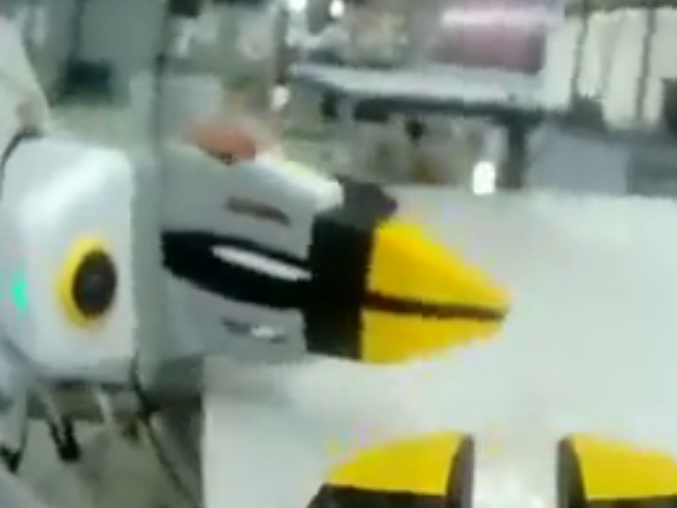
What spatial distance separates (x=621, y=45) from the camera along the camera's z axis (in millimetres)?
4016

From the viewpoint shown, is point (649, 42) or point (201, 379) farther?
point (649, 42)

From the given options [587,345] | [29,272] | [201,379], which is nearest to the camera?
[29,272]

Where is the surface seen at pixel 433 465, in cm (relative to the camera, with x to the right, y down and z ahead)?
(1.6, 4.0, 9.7)

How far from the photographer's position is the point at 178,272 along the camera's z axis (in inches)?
7.64

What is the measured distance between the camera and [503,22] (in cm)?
68.8

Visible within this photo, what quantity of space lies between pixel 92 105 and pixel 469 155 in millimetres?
2926

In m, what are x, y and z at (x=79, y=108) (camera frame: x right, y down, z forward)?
(-2.121, -1.034, 3.939)

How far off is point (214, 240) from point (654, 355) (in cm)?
25.6

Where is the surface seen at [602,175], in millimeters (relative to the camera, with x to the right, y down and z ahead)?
(1141, -330, 2182)

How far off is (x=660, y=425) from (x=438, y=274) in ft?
0.491

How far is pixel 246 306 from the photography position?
19.2 cm

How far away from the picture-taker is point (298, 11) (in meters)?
4.417

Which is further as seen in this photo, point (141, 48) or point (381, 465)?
point (141, 48)

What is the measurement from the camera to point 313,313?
187mm

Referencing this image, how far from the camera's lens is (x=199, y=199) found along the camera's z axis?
0.604 ft

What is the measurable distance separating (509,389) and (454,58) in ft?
2.267

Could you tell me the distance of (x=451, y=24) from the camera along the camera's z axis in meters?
0.852

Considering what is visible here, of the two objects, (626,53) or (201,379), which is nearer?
(201,379)

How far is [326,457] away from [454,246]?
29.8 cm

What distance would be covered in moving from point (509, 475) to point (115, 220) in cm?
16.8

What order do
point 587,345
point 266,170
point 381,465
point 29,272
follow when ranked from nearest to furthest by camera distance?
1. point 381,465
2. point 29,272
3. point 266,170
4. point 587,345

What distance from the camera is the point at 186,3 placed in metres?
3.608
